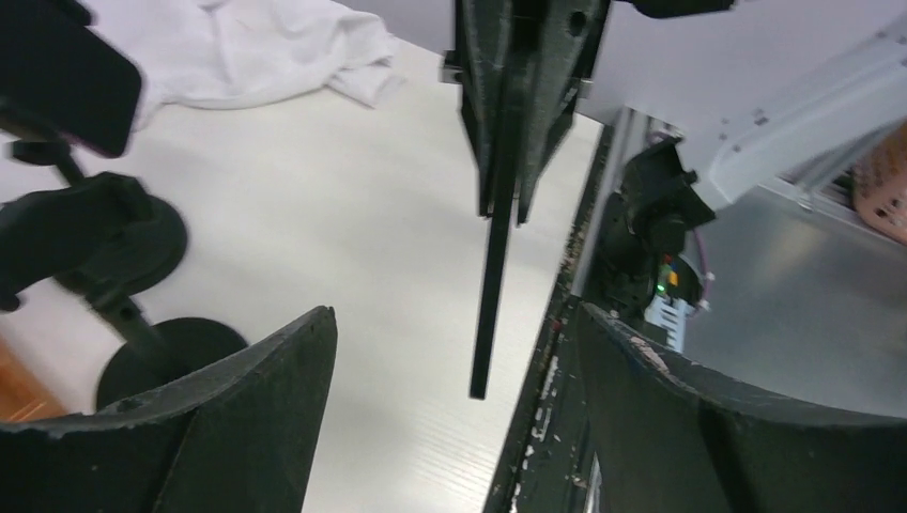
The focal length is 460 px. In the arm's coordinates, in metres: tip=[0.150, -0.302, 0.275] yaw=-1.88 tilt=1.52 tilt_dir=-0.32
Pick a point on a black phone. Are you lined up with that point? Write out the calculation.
Black phone: at (71, 82)
Where the gripper would land if it went straight down: (397, 479)
Offset right in the image ≈ -0.217 m
Offset up in the image ≈ 0.168 m
Image right, in the arm's axes = (cos(yaw), sin(yaw)) = (cos(-1.88), sin(-1.88)) = (-0.304, -0.953)
Image up, in the arm's axes = (-sin(yaw), cos(yaw)) = (0.953, -0.304)
Move = offset right × image right + offset up × image up = -0.217 × (-0.304, -0.953) + 0.168 × (0.953, -0.304) = (0.226, 0.156) m
New position = tip + move = (0.150, -0.302) + (0.226, 0.156) = (0.376, -0.146) m
Distance to move = √(0.226² + 0.156²) = 0.275 m
Lined up (within 0.02 m)? 0.275 ≥ 0.02, so no
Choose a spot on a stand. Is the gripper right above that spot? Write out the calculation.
Stand: at (140, 257)
Where the gripper would land if it went straight down: (397, 479)
Offset right in the image ≈ -0.239 m
Offset up in the image ≈ 0.165 m
Image right, in the arm's axes = (cos(yaw), sin(yaw)) = (cos(-1.88), sin(-1.88)) = (-0.304, -0.953)
Image up, in the arm's axes = (-sin(yaw), cos(yaw)) = (0.953, -0.304)
Move = offset right × image right + offset up × image up = -0.239 × (-0.304, -0.953) + 0.165 × (0.953, -0.304) = (0.230, 0.178) m
New position = tip + move = (0.150, -0.302) + (0.230, 0.178) = (0.380, -0.124) m
Distance to move = √(0.230² + 0.178²) = 0.291 m
Lined up (within 0.02 m)? 0.291 ≥ 0.02, so no
